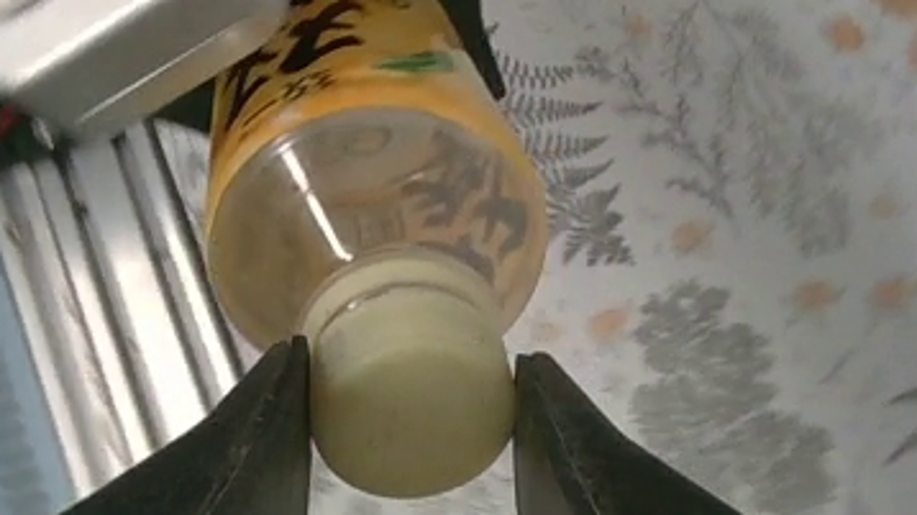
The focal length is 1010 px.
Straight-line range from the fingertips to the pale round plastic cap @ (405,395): 11 millimetres.
